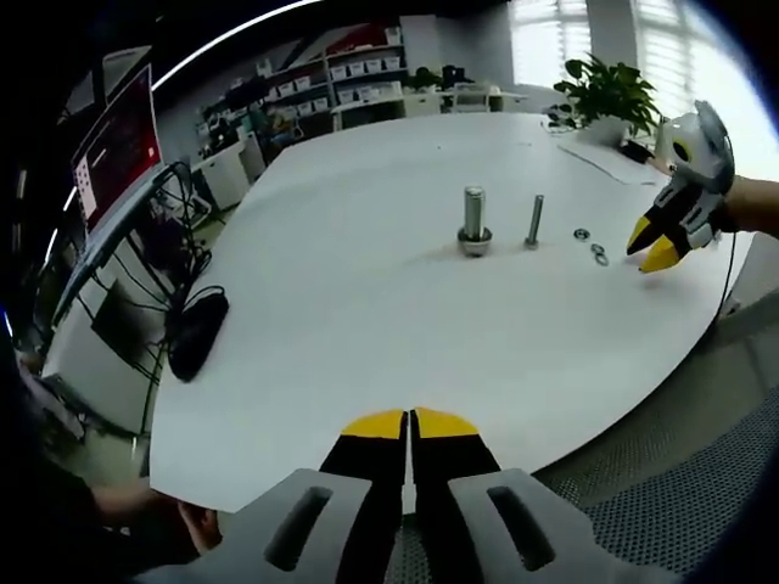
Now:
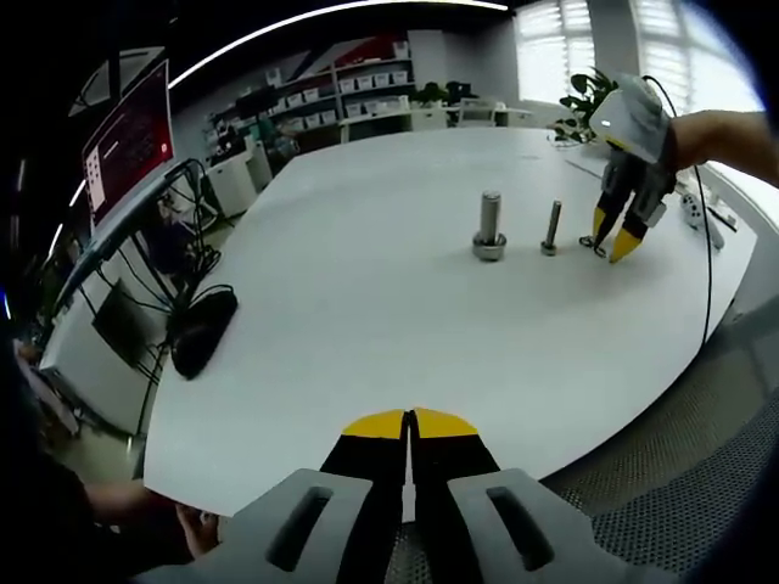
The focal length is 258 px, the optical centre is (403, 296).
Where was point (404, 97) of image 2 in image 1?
[397, 83]
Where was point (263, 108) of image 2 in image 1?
[254, 99]
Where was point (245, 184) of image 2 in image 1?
[238, 175]
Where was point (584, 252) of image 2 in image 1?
[574, 246]
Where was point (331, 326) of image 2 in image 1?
[318, 327]
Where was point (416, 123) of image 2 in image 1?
[409, 109]
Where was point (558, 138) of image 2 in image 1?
[551, 123]
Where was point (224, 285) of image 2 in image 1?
[215, 286]
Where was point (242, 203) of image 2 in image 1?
[236, 195]
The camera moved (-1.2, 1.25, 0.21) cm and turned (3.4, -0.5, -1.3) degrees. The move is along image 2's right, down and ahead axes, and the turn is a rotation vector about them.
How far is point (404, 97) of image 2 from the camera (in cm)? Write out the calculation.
Match in image 1: (397, 83)
Lens distortion: too large to triangulate
Depth by eye ≈ 257.2 cm
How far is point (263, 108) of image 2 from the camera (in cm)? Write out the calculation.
Match in image 1: (254, 99)
Lens distortion: too large to triangulate
Depth by eye ≈ 268.2 cm
